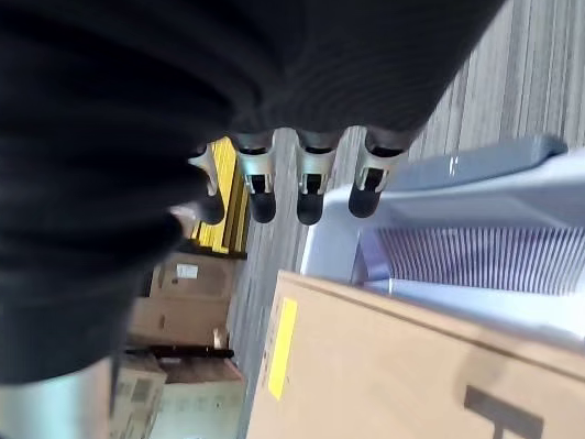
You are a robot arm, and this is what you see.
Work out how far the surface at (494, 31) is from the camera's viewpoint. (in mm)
891
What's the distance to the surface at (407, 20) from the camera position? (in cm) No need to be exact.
7
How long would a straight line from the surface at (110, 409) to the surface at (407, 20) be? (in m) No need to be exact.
0.13
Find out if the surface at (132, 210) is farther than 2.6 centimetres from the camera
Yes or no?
Yes
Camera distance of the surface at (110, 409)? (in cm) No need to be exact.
10
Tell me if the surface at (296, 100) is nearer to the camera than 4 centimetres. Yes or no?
No
